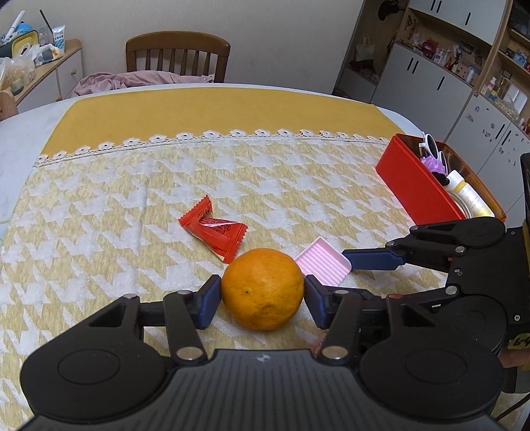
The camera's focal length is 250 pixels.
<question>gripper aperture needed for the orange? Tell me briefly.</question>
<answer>About 48 millimetres.</answer>
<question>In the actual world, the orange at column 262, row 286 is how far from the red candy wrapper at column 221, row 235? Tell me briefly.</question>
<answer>About 74 millimetres.</answer>
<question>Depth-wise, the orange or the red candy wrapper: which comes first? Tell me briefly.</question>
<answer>The orange is closer.</answer>
